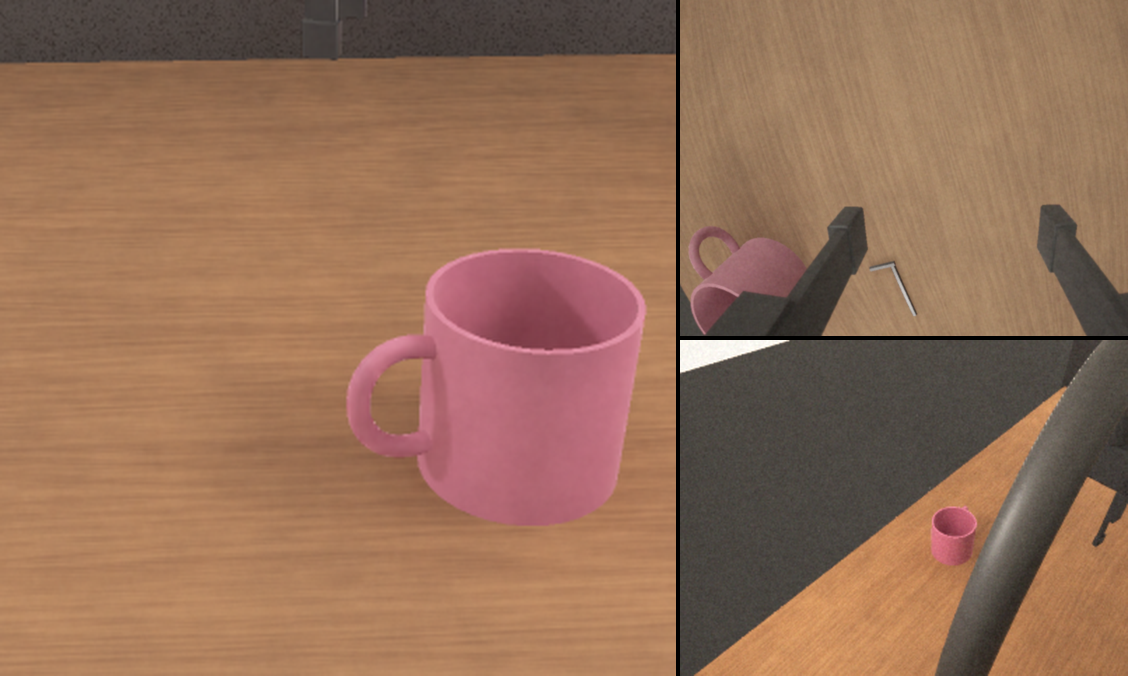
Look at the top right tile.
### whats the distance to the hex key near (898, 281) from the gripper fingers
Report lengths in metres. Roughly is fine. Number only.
0.18

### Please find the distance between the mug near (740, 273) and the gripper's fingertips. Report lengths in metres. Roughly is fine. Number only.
0.20

